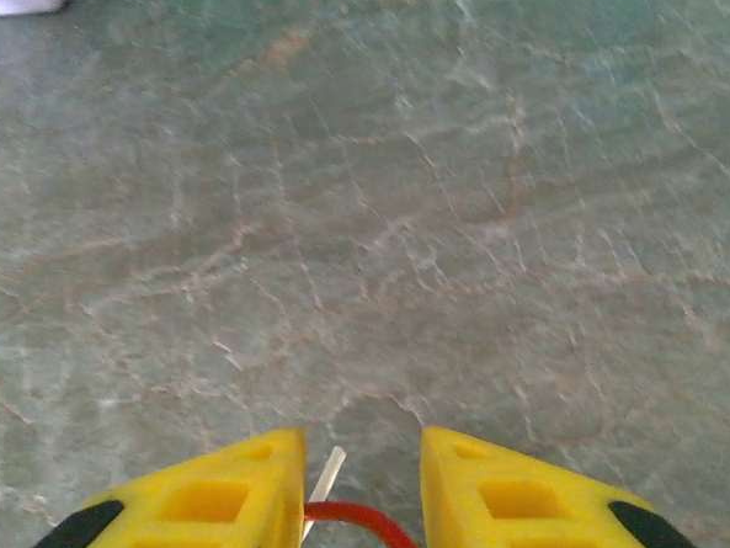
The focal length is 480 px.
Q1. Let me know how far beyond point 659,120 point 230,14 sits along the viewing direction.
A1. 2.0 in.

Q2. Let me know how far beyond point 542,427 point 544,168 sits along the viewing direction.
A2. 0.9 in.

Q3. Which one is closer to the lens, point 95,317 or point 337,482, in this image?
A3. Point 337,482.

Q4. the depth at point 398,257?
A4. 5.2 in.

